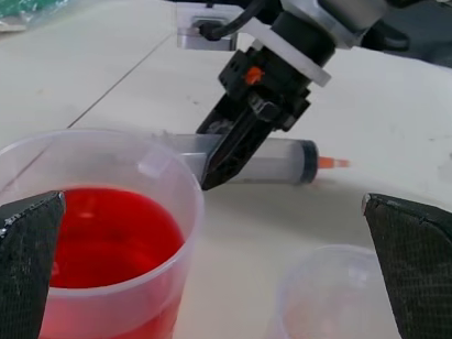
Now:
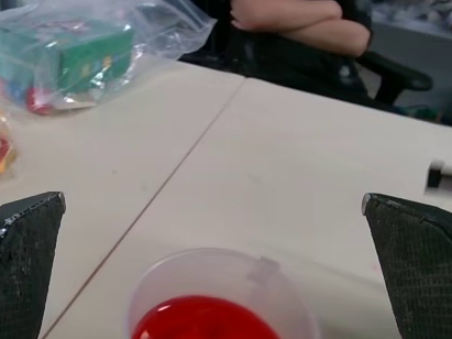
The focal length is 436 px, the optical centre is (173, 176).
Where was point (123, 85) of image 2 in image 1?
[59, 9]
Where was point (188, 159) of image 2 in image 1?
[122, 81]
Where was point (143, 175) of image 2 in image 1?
[69, 96]
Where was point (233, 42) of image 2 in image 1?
out of view
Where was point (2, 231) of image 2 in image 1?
on the gripper
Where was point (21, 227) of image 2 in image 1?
on the gripper
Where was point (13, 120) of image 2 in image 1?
out of view
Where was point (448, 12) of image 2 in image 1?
out of view
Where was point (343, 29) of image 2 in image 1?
out of view
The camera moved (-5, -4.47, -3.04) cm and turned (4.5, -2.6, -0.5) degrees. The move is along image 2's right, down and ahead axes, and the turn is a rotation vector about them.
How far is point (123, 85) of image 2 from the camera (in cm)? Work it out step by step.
In image 1: (59, 9)
Lens distortion: small
Corrected for the turn = (59, 9) rotated by (-4.5, 2.6, 0.5) degrees = (84, 48)
Parallax in x = 84 - 123 = -39 px
Pixels from centre = 84 - 173 = -89 px
Depth = (focal length * move right - pixels from centre * move ahead) / parallax = (436 * (-5) - (-89) * (-3.04)) / (-39) = (-2180 - 270.56) / (-39) = -2450.56 / (-39) = 62.8 cm
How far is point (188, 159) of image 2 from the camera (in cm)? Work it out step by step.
In image 1: (122, 81)
Lens distortion: small
Corrected for the turn = (122, 81) rotated by (-4.5, 2.6, 0.5) degrees = (143, 116)
Parallax in x = 143 - 188 = -45 px
Pixels from centre = 143 - 173 = -30 px
Depth = (focal length * move right - pixels from centre * move ahead) / parallax = (436 * (-5) - (-30) * (-3.04)) / (-45) = (-2180 - 91.2) / (-45) = -2271.2 / (-45) = 50.5 cm
